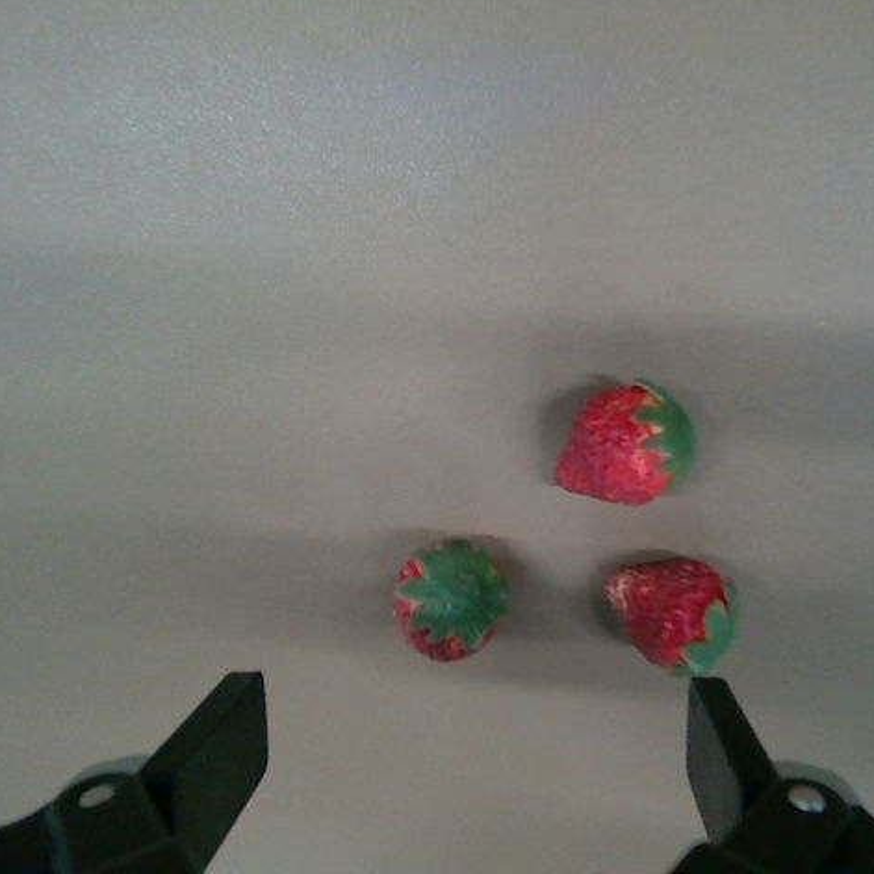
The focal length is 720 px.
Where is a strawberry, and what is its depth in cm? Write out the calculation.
Pixel: (631, 442)
Edges: (608, 500), (657, 387)
Size in the image = sqrt((657 - 608)^2 + (500 - 387)^2) = 123 px
Physical size ≈ 3.1 cm
Depth = focal length * physical size / size in the image = 720 * 3.1 / 123 = 18.1 cm
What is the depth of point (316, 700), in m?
0.23
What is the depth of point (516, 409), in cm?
20.2
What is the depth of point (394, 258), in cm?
19.3
